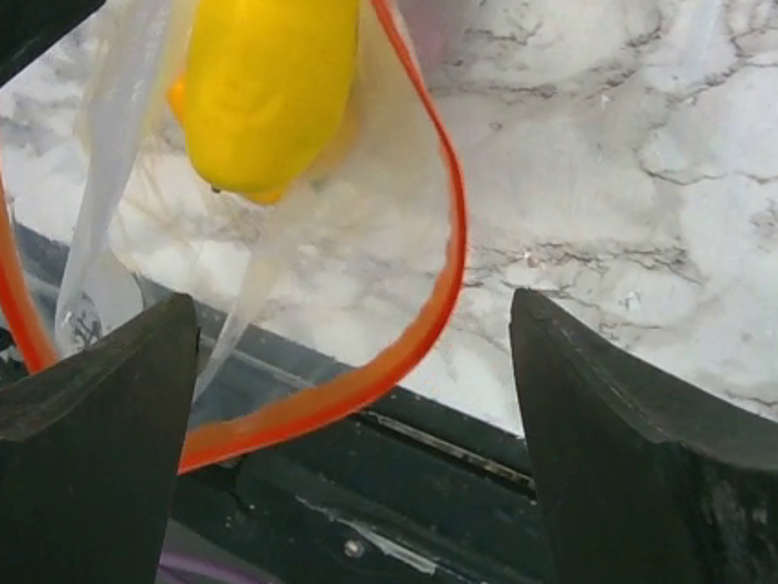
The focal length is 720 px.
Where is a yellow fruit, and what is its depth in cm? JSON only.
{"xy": [270, 28], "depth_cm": 24.4}
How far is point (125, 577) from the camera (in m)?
0.104
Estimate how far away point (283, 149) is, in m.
0.270
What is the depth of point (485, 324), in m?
0.366
